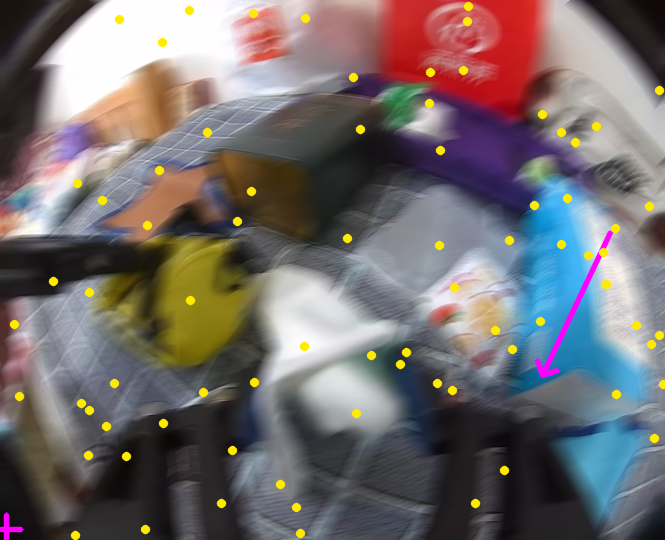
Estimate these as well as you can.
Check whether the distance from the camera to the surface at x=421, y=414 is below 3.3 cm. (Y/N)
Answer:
N
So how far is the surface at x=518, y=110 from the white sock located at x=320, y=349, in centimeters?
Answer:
41.3 cm
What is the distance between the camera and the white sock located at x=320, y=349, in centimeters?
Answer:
9.4 cm
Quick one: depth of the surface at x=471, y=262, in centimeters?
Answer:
14.6 cm
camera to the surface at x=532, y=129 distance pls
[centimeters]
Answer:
26.5 cm
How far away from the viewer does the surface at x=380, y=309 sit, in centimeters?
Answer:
13.7 cm
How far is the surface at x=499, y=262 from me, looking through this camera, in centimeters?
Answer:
15.2 cm
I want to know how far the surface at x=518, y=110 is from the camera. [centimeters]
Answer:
23.8 cm
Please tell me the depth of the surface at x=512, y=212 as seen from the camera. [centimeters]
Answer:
17.9 cm
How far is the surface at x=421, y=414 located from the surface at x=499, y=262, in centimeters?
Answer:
13.0 cm
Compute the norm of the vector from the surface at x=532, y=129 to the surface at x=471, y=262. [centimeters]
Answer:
34.7 cm
